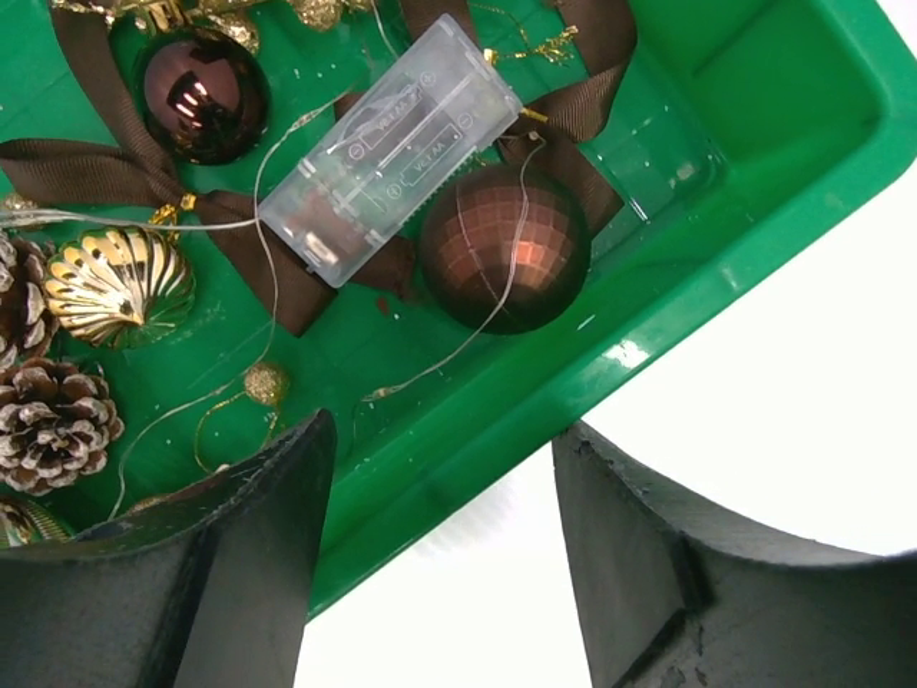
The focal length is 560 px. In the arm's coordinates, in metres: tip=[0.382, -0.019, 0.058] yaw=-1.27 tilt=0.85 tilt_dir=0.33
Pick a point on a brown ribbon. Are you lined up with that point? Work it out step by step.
Brown ribbon: at (55, 172)
Going straight down, the gripper lands at: (446, 417)
Offset right in the picture: about -0.125 m
Offset up in the picture: about 0.074 m
Picture right, in the arm's axes = (cos(yaw), sin(yaw)) = (cos(-1.27), sin(-1.27)) = (0.296, -0.955)
Picture up, in the arm's axes = (-sin(yaw), cos(yaw)) = (0.955, 0.296)
Move = offset right * picture right + offset up * picture up = -0.125 * (0.296, -0.955) + 0.074 * (0.955, 0.296) = (0.034, 0.141) m
New position = tip + move = (0.382, -0.019) + (0.034, 0.141) = (0.416, 0.122) m
Distance to move = sqrt(0.034^2 + 0.141^2) = 0.145 m
Lined up (within 0.02 m)? 0.145 >= 0.02, so no
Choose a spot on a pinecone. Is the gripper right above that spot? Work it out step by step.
Pinecone: at (59, 414)
Going straight down, the gripper lands at: (446, 417)
Offset right in the picture: about -0.120 m
Offset up in the picture: about -0.002 m
Picture right, in the arm's axes = (cos(yaw), sin(yaw)) = (cos(-1.27), sin(-1.27)) = (0.296, -0.955)
Picture up, in the arm's axes = (-sin(yaw), cos(yaw)) = (0.955, 0.296)
Move = offset right * picture right + offset up * picture up = -0.120 * (0.296, -0.955) + (-0.002) * (0.955, 0.296) = (-0.037, 0.114) m
New position = tip + move = (0.382, -0.019) + (-0.037, 0.114) = (0.345, 0.095) m
Distance to move = sqrt((-0.037)^2 + 0.114^2) = 0.120 m
Lined up (within 0.02 m)? 0.120 >= 0.02, so no
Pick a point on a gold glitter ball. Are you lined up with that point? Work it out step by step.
Gold glitter ball: at (265, 379)
Going straight down, the gripper lands at: (446, 417)
Offset right in the picture: about -0.060 m
Offset up in the picture: about 0.009 m
Picture right, in the arm's axes = (cos(yaw), sin(yaw)) = (cos(-1.27), sin(-1.27)) = (0.296, -0.955)
Picture up, in the arm's axes = (-sin(yaw), cos(yaw)) = (0.955, 0.296)
Move = offset right * picture right + offset up * picture up = -0.060 * (0.296, -0.955) + 0.009 * (0.955, 0.296) = (-0.009, 0.060) m
New position = tip + move = (0.382, -0.019) + (-0.009, 0.060) = (0.373, 0.041) m
Distance to move = sqrt((-0.009)^2 + 0.060^2) = 0.061 m
Lined up (within 0.02 m)? 0.061 >= 0.02, so no
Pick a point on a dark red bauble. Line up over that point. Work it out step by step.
Dark red bauble: at (205, 93)
Going straight down, the gripper lands at: (446, 417)
Offset right in the picture: about -0.070 m
Offset up in the picture: about 0.093 m
Picture right, in the arm's axes = (cos(yaw), sin(yaw)) = (cos(-1.27), sin(-1.27)) = (0.296, -0.955)
Picture up, in the arm's axes = (-sin(yaw), cos(yaw)) = (0.955, 0.296)
Move = offset right * picture right + offset up * picture up = -0.070 * (0.296, -0.955) + 0.093 * (0.955, 0.296) = (0.068, 0.094) m
New position = tip + move = (0.382, -0.019) + (0.068, 0.094) = (0.450, 0.075) m
Distance to move = sqrt(0.068^2 + 0.094^2) = 0.116 m
Lined up before moving (within 0.02 m)? 0.116 >= 0.02, so no
